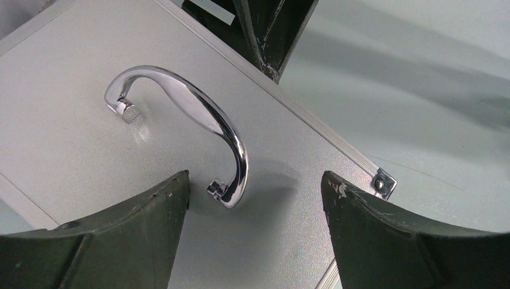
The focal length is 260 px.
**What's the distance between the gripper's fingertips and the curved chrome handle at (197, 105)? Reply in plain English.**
The distance from the fingertips to the curved chrome handle at (197, 105) is 52mm.

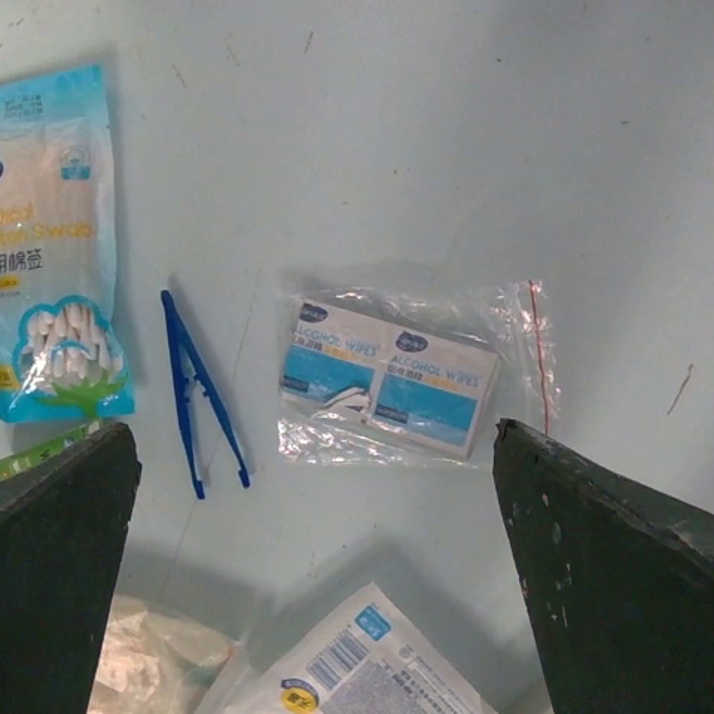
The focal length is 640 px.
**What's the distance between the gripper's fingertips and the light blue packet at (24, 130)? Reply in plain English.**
The distance from the fingertips to the light blue packet at (24, 130) is 272mm.

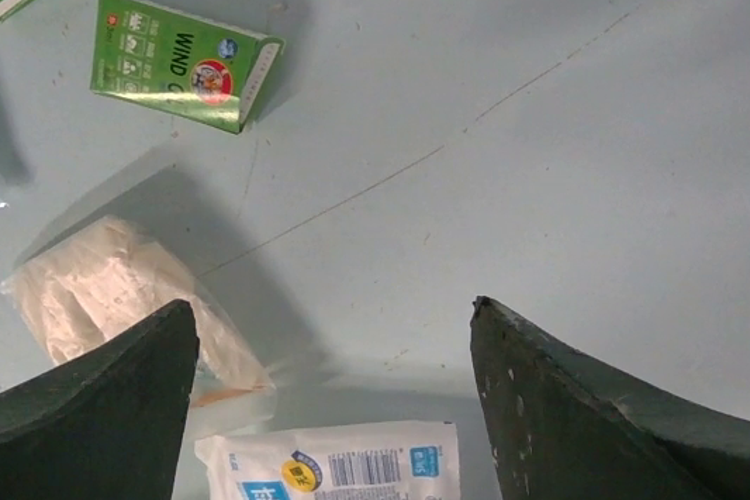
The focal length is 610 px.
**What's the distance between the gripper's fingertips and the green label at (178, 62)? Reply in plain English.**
The distance from the fingertips to the green label at (178, 62) is 107mm.

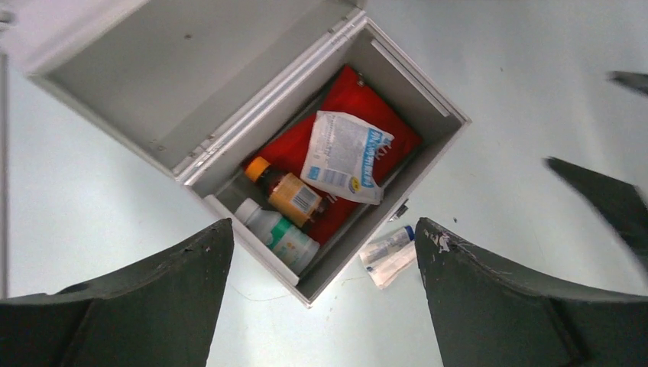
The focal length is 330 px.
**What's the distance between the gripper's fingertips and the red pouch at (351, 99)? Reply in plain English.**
The distance from the fingertips to the red pouch at (351, 99) is 273mm.

